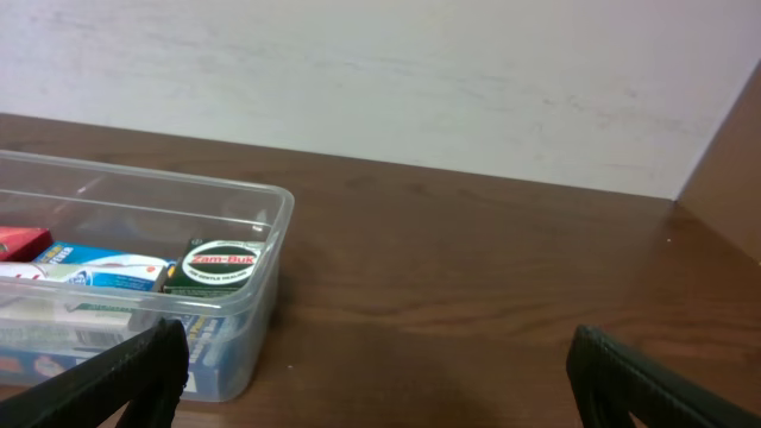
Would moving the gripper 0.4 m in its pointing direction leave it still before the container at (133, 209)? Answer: No
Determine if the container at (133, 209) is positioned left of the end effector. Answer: Yes
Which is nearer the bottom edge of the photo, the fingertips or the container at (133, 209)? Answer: The fingertips
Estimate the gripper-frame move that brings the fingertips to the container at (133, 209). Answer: Left: 0.188 m / down: 0.049 m / forward: 0.195 m
